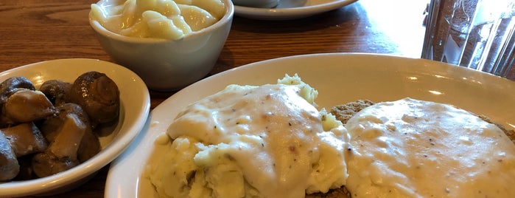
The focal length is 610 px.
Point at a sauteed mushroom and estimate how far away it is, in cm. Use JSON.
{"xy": [61, 148], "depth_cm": 31.5}
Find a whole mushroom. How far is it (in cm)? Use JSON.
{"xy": [96, 97], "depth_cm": 34.4}
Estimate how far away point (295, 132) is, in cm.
31.0
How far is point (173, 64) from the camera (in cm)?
38.4
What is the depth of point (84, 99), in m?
0.342
